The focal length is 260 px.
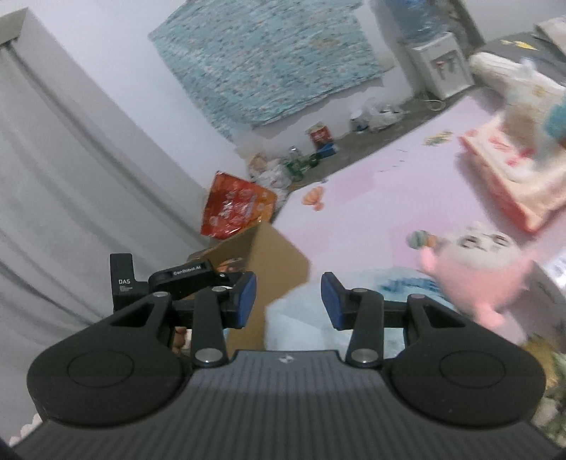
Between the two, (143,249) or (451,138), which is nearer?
(451,138)

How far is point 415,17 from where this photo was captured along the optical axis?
1051 millimetres

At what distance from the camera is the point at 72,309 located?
93.5 cm

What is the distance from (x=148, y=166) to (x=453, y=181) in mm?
1571

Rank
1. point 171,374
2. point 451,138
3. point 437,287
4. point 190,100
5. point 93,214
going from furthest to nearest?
point 190,100 → point 93,214 → point 451,138 → point 437,287 → point 171,374

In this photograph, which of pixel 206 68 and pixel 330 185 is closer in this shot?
pixel 330 185

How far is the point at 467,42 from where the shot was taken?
112.5 centimetres

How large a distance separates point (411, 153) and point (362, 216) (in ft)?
0.600

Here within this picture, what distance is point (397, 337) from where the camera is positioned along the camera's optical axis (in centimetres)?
21.0

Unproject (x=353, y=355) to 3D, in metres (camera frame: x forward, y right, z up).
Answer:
(0.059, 0.016, -0.031)

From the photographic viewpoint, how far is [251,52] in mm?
1386

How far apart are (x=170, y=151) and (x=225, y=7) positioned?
1030 mm

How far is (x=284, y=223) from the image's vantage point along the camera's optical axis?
0.647 m

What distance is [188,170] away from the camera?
5.600ft

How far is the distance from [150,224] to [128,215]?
0.157 m

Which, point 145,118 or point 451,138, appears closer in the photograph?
point 451,138

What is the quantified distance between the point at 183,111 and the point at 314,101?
0.901 m

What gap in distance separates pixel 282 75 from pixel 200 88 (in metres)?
0.556

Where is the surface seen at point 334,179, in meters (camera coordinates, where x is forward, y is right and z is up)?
(0.634, 0.108, 0.118)

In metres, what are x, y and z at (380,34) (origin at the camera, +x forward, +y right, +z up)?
(1.114, 0.500, 1.068)

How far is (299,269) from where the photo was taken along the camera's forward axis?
437 millimetres

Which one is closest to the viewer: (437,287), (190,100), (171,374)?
(171,374)

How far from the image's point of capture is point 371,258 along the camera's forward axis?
0.399m
